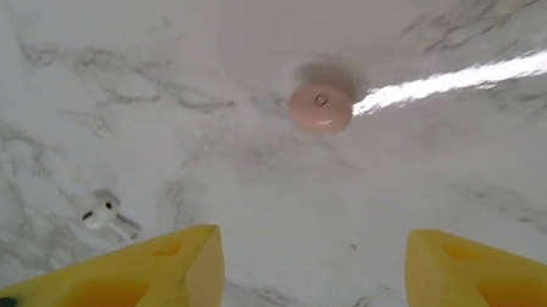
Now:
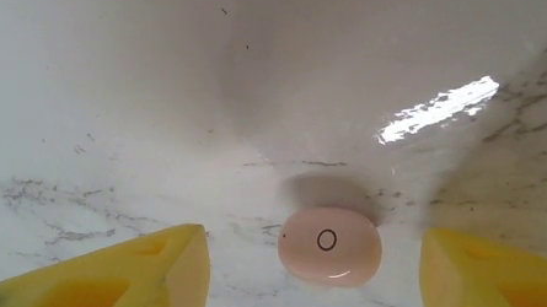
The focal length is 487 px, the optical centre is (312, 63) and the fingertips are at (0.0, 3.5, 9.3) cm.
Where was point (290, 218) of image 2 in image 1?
[296, 91]
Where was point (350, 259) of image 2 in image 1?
[334, 116]
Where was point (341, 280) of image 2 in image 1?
[326, 128]
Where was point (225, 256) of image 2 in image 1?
[242, 121]
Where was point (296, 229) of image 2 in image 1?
[299, 96]
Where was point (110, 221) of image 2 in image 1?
[158, 88]
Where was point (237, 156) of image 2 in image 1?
[269, 45]
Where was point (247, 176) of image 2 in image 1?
[272, 59]
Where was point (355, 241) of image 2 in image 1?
[339, 105]
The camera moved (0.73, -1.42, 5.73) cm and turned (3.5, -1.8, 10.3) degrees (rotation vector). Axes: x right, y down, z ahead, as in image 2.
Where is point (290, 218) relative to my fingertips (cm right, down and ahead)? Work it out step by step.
Same point in image 1: (296, 91)
Lens distortion: small
Without the rotation = (296, 91) rotated by (-3.5, 1.8, -10.3) degrees = (319, 122)
Shift in y = 122 − 218 = -96 px
Pixels from centre = 122 − 63 = 59 px
Depth = (focal length × move down − pixels from centre × move ahead) / shift = (487 × (-1.42) − 59 × 5.73) / (-96) = (-691.54 − 338.07) / (-96) = -1029.61 / (-96) = 10.7 cm
Right of the camera = (x − centre x) × depth / focal length = (290 − 312) × 10.7 / 487 = -0.5 cm
Down from the camera = (y − centre y) × depth / focal length = (218 − 63) × 10.7 / 487 = 3.4 cm
Offset = (right, down, depth) − fingertips = (-0.5, 3.4, 10.7) − (0.0, 3.5, 9.3) = (-0.5, -0.1, 1.4) cm
If I closed now, would that point be between the fingertips? maybe
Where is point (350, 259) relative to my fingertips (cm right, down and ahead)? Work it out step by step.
Same point in image 1: (334, 116)
Lens distortion: small
Without the rotation = (334, 116) rotated by (-3.5, 1.8, -10.3) degrees = (361, 140)
Shift in y = 140 − 259 = -119 px
Pixels from centre = 140 − 63 = 77 px
Depth = (focal length × move down − pixels from centre × move ahead) / shift = (487 × (-1.42) − 77 × 5.73) / (-119) = (-691.54 − 441.21) / (-119) = -1132.75 / (-119) = 9.5 cm
Right of the camera = (x − centre x) × depth / focal length = (350 − 312) × 9.5 / 487 = 0.7 cm
Down from the camera = (y − centre y) × depth / focal length = (259 − 63) × 9.5 / 487 = 3.8 cm
Offset = (right, down, depth) − fingertips = (0.7, 3.8, 9.5) − (0.0, 3.5, 9.3) = (0.7, 0.3, 0.2) cm
If I closed now, would that point be between the fingertips? yes
